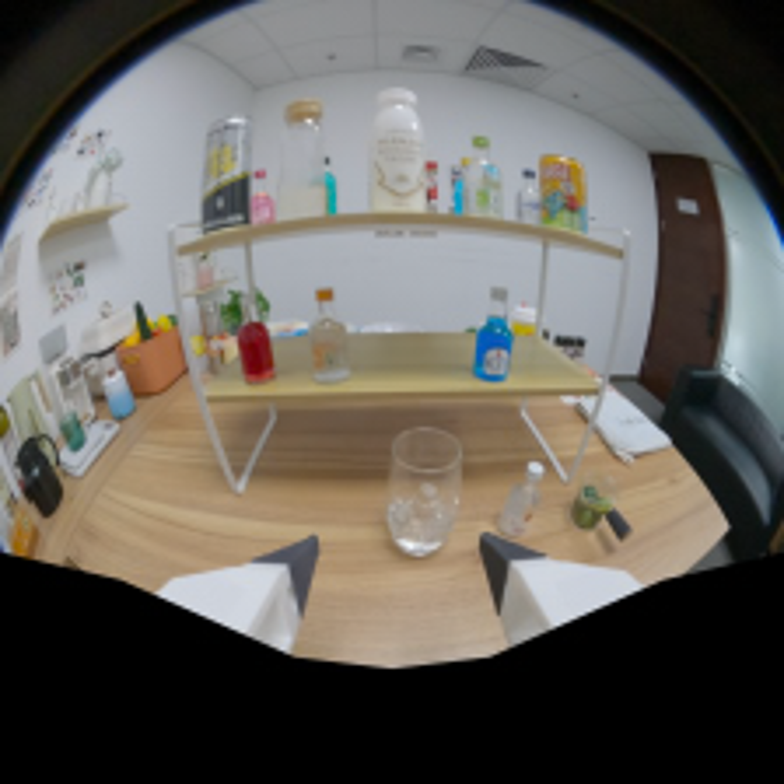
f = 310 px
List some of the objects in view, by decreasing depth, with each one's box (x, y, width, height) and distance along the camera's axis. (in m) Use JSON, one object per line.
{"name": "orange basket", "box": [116, 326, 70, 70], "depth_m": 0.589}
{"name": "two-tier shelf rack", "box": [168, 214, 462, 280], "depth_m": 0.360}
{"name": "white bottle", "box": [518, 168, 24, 56], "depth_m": 0.311}
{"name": "clear drinking glass", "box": [388, 427, 74, 129], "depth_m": 0.306}
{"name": "small clear bottle", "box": [308, 287, 42, 95], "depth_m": 0.305}
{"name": "blue liquid bottle", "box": [472, 287, 42, 95], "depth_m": 0.300}
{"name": "red liquid bottle", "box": [238, 294, 38, 91], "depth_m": 0.296}
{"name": "green jigger", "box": [570, 472, 46, 56], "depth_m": 0.292}
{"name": "white bottle", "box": [497, 462, 49, 74], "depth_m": 0.290}
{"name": "small clear bottle", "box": [466, 136, 38, 81], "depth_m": 0.224}
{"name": "white bottle", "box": [368, 88, 59, 126], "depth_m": 0.221}
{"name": "clear bottle with orange cap", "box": [276, 98, 50, 122], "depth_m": 0.215}
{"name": "yellow beverage can", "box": [539, 154, 49, 80], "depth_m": 0.213}

